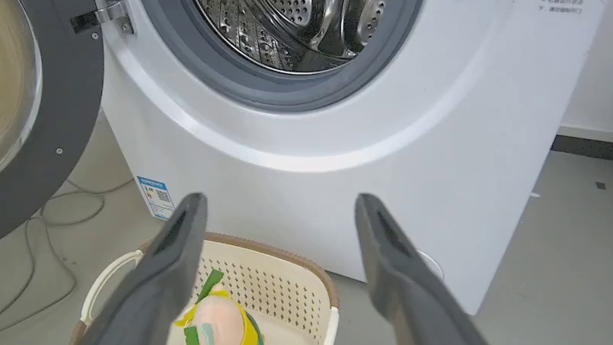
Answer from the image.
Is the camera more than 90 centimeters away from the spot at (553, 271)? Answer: No
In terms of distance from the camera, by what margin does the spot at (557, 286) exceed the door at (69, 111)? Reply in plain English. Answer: My estimate is 17.6 centimeters.
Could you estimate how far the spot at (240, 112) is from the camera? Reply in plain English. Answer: Roughly 50.7 centimeters from the viewpoint.
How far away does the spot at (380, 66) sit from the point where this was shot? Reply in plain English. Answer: Its depth is about 39.5 centimeters.
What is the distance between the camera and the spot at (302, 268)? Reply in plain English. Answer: Looks like 49.7 centimeters.
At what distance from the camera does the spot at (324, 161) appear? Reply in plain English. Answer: The depth is 49.0 centimeters.
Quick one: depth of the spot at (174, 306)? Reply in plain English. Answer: Maybe 8.2 centimeters.
